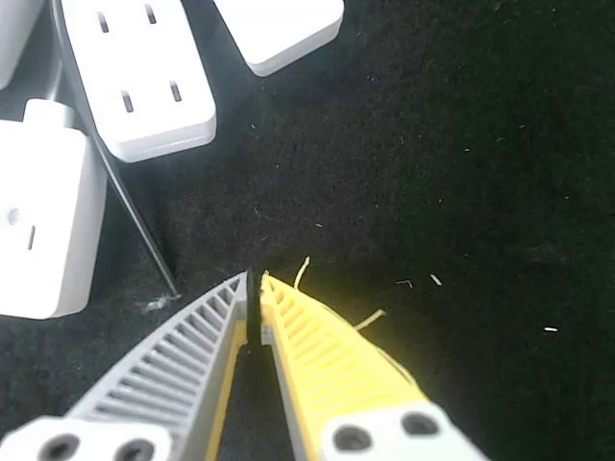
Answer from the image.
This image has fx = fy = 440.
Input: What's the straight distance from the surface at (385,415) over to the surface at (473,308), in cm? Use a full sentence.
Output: Going straight from the surface at (385,415) to the surface at (473,308) covers 8 cm.
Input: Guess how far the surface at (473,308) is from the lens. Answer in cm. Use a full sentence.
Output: From where the picture was taken, the surface at (473,308) is about 14 cm away.
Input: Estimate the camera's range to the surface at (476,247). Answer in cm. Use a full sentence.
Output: The distance between the lens and the surface at (476,247) is 14 cm.
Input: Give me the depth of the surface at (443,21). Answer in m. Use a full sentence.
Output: The surface at (443,21) sits 0.15 m from the camera.
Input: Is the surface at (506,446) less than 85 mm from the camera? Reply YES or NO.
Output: NO
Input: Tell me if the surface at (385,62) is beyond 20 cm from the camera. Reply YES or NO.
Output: NO
